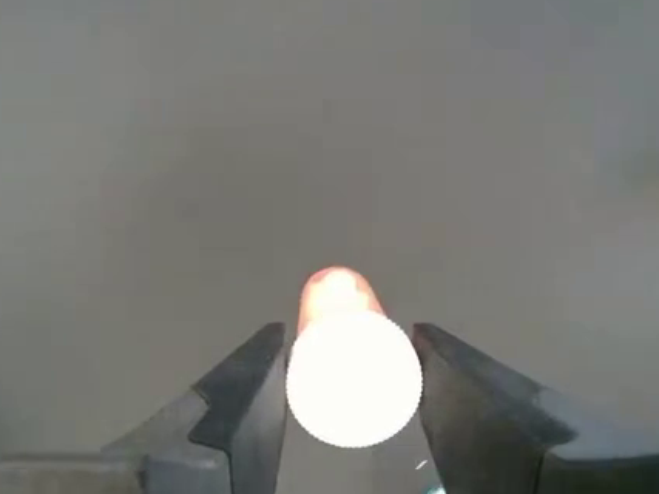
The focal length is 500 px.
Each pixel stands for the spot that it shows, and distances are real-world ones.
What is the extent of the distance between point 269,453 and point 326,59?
0.585 feet

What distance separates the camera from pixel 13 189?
19.1 cm

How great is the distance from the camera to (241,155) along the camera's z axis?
0.214 meters

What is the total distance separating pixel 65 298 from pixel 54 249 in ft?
0.071

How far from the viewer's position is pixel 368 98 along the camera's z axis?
22.4 centimetres

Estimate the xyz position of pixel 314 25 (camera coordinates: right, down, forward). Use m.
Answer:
(-0.007, -0.093, 0.211)

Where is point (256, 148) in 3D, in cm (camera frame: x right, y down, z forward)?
(-3.2, -4.2, 21.5)

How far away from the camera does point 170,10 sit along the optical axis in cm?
19.5

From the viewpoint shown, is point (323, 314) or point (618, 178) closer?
point (323, 314)

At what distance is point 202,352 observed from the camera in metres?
0.227

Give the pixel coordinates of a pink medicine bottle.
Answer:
(340, 295)

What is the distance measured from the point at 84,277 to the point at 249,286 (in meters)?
0.071

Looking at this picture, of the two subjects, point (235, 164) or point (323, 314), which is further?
point (235, 164)

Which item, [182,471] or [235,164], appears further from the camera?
[235,164]

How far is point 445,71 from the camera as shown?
23.2 centimetres

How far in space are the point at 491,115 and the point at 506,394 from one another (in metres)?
0.199

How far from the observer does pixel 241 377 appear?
74 mm

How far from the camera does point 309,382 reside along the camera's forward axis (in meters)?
0.104
